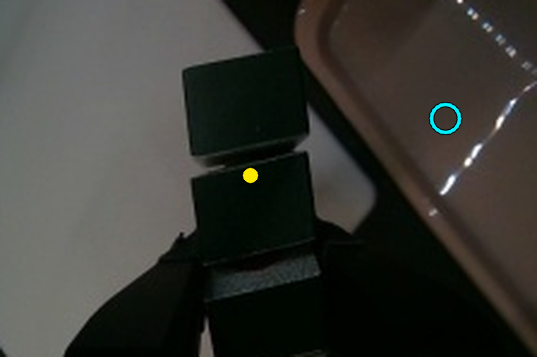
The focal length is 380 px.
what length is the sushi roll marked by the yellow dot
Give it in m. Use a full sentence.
The actual length of the sushi roll marked by the yellow dot is close to 0.031 m.
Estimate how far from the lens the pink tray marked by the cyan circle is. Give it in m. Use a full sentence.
The range from the camera to the pink tray marked by the cyan circle is 0.204 m.
